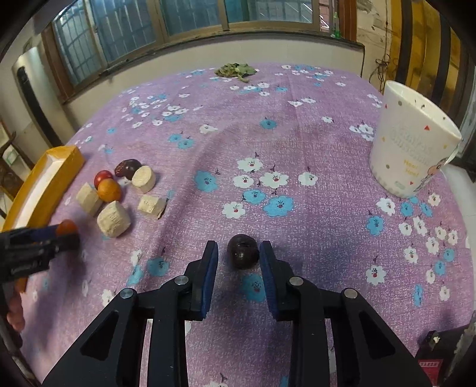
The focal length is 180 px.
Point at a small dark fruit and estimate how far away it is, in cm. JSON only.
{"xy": [242, 250], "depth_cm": 11.7}
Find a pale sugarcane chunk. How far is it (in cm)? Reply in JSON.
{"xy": [113, 219], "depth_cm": 14.2}
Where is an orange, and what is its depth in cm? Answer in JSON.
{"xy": [109, 191], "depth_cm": 16.9}
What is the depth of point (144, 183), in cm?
18.1
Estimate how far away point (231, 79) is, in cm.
38.8
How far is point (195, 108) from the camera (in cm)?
30.1
